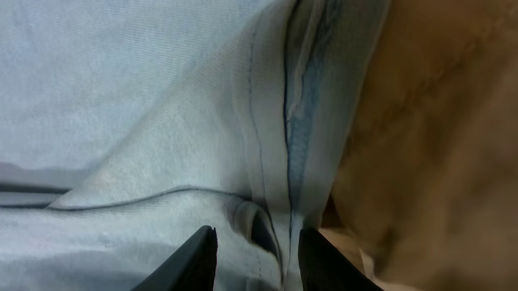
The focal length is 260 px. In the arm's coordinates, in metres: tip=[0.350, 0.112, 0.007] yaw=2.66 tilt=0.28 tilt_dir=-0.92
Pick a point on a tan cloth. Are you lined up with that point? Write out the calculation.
Tan cloth: at (425, 193)
Going straight down, the gripper lands at: (264, 220)
Error right in the picture ≈ 0.055 m
Error up in the picture ≈ 0.021 m
Picture right, in the arm's axes = (cos(yaw), sin(yaw)) = (cos(2.66), sin(2.66)) = (-0.886, 0.463)
Picture up, in the arm's axes = (-sin(yaw), cos(yaw)) = (-0.463, -0.886)
Move = error right × picture right + error up × picture up = 0.055 × (-0.886, 0.463) + 0.021 × (-0.463, -0.886) = (-0.058, 0.007) m
New position = tip + move = (0.350, 0.112) + (-0.058, 0.007) = (0.292, 0.119) m
Length of the move = √((-0.058)² + 0.007²) = 0.058 m
Lined up (within 0.02 m)? 0.058 ≥ 0.02, so no
